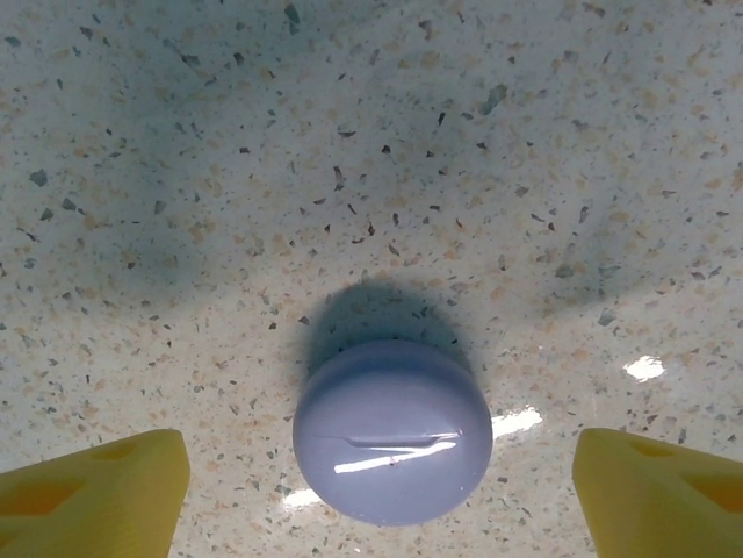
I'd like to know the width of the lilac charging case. Roughly 4.7 cm.
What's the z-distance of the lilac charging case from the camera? Roughly 10.2 cm.
